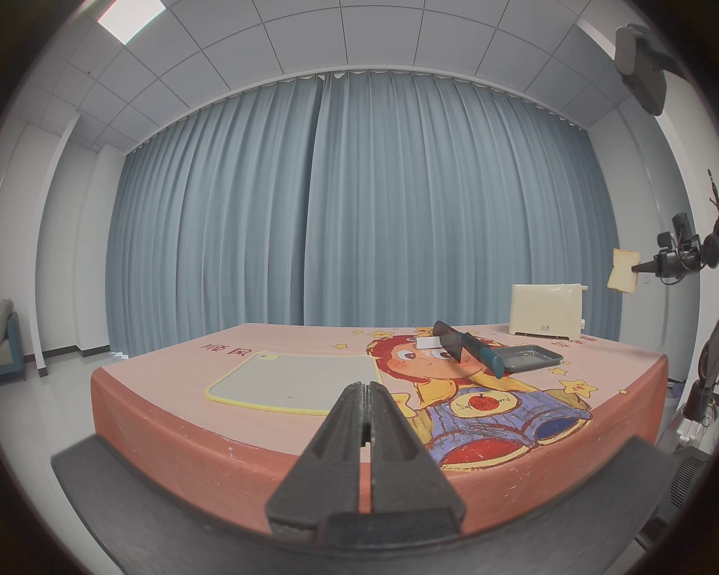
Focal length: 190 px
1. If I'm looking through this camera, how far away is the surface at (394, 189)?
Roughly 116.0 cm from the viewpoint.
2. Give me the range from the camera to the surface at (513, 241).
Its depth is about 113.0 cm.
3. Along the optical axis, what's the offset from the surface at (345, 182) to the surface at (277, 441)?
That's about -102.1 cm.
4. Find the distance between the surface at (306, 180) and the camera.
It's 118.1 cm away.
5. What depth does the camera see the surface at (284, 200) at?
Estimated at 119.1 cm.
